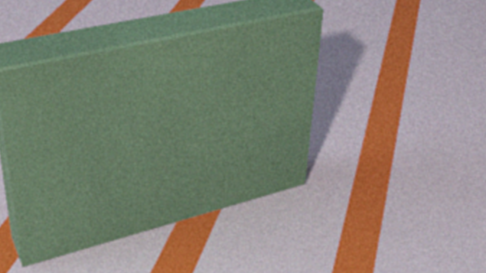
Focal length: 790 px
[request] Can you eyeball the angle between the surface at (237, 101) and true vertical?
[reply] 0 degrees
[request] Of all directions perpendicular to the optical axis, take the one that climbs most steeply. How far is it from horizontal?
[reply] 54 degrees
